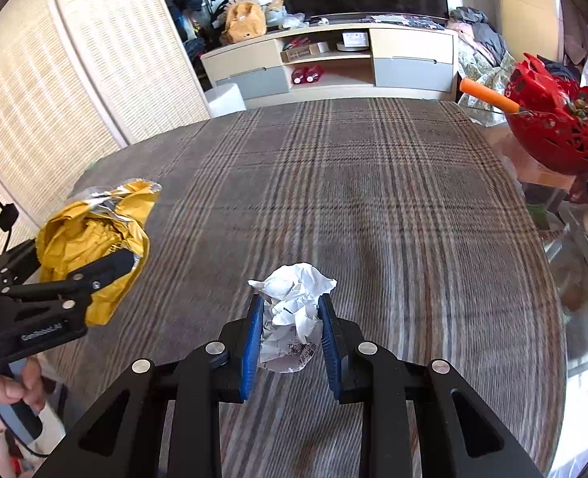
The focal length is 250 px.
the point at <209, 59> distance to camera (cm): 114
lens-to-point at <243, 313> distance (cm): 18
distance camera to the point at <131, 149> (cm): 50
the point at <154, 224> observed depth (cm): 27
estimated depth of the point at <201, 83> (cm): 133
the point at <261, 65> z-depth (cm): 116
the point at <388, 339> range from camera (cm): 14
